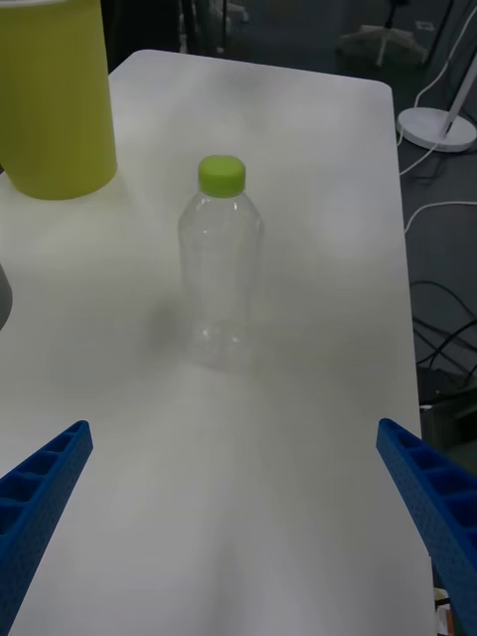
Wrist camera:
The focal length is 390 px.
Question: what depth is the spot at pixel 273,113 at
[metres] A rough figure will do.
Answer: Somewhere near 0.75 m.

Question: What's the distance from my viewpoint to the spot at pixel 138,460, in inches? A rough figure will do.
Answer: Looks like 13 in.

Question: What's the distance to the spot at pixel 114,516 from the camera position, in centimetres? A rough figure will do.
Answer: 31 cm or so.

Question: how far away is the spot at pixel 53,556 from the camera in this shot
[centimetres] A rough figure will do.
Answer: Its depth is about 29 cm.

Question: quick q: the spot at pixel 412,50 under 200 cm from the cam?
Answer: Nope.

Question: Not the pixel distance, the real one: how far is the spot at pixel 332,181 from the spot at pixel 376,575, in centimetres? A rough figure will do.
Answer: My estimate is 53 cm.

